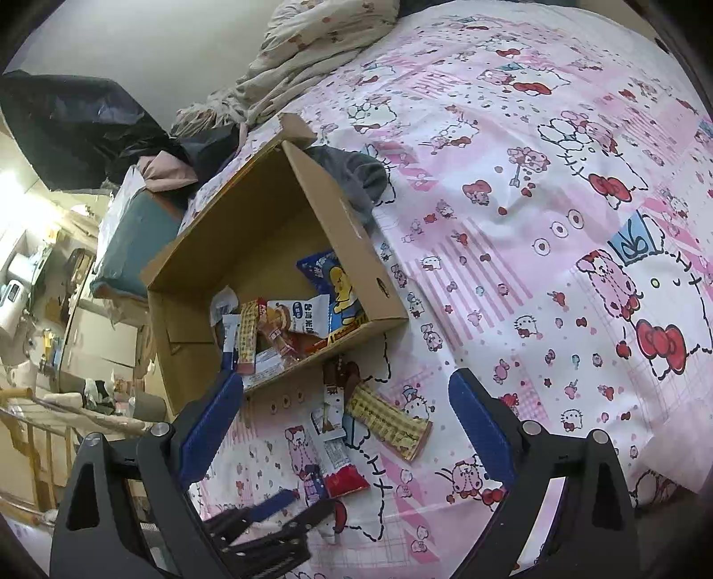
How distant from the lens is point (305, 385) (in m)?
0.289

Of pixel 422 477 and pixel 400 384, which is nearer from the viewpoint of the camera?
pixel 422 477

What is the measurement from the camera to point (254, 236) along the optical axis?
32.4 centimetres

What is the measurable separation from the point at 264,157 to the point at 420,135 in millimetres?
208

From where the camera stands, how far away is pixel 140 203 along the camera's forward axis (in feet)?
2.225

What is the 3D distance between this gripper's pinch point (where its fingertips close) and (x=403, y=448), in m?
0.115

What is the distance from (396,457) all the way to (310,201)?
217 millimetres

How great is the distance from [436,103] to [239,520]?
22.14 inches

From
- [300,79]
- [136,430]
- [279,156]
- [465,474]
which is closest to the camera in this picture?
[465,474]

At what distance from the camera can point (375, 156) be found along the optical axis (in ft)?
1.120

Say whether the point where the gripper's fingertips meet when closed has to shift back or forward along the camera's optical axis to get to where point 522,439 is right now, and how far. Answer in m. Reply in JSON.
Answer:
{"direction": "back", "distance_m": 0.066}

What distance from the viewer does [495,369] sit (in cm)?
17.8

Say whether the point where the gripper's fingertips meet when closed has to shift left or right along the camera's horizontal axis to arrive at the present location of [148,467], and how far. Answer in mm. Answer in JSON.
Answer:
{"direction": "left", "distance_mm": 55}

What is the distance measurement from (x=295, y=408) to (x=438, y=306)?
187mm

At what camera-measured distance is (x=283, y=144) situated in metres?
0.211

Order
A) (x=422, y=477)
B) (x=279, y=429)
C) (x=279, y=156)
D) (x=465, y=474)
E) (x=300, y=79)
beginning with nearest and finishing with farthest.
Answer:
(x=465, y=474) → (x=422, y=477) → (x=279, y=156) → (x=279, y=429) → (x=300, y=79)

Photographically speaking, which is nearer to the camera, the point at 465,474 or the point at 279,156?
the point at 465,474

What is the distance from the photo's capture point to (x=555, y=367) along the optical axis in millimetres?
150

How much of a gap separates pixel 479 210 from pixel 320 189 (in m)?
0.147

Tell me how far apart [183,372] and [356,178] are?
0.329m

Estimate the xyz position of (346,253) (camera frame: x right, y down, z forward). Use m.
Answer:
(0.001, -0.030, 0.190)

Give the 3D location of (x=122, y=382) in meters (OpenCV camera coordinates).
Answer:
(-1.881, 0.729, 1.670)

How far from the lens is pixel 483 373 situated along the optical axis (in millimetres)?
183

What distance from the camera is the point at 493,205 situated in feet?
0.713

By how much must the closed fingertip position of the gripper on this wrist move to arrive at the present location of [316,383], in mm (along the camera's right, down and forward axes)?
(-32, 57, 153)

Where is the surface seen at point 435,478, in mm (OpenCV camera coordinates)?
(70, 142, 172)

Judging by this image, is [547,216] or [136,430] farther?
[136,430]
